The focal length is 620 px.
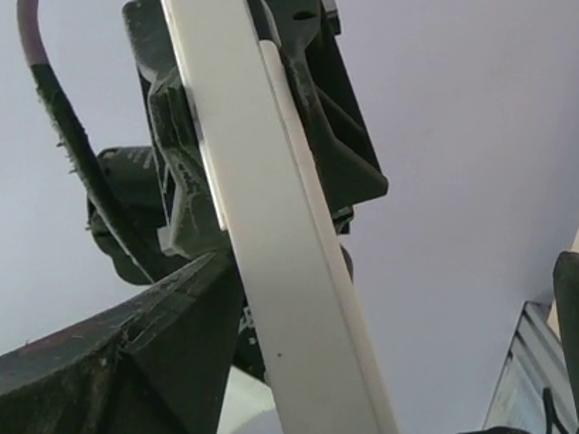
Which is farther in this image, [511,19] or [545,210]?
[545,210]

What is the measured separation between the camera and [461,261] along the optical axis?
2.373ft

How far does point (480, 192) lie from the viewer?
0.695 meters

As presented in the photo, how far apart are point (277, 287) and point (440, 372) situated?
0.696 meters

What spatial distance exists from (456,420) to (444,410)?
0.023 meters

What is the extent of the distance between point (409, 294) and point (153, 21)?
0.573m

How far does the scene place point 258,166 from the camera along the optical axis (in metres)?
0.136

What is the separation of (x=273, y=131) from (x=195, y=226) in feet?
0.205

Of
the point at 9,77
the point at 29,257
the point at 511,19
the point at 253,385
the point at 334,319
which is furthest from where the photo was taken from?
the point at 29,257

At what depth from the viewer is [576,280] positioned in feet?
0.401

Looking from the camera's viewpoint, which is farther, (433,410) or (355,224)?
(433,410)

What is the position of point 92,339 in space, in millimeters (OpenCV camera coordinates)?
(-28, 18, 97)

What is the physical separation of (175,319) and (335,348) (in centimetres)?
3.2

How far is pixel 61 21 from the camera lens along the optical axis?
659mm

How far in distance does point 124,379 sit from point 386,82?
23.88 inches

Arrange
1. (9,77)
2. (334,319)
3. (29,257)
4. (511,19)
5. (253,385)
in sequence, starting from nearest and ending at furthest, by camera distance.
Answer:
(334,319) < (253,385) < (511,19) < (9,77) < (29,257)

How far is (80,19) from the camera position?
0.657 metres

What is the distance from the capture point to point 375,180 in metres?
0.199

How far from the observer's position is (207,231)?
0.193 m

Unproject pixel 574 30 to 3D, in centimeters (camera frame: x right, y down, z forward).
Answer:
(31.5, -20.8, 62.9)

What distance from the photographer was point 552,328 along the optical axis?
2.149ft

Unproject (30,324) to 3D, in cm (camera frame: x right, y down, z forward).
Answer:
(-28.8, 12.0, 77.4)
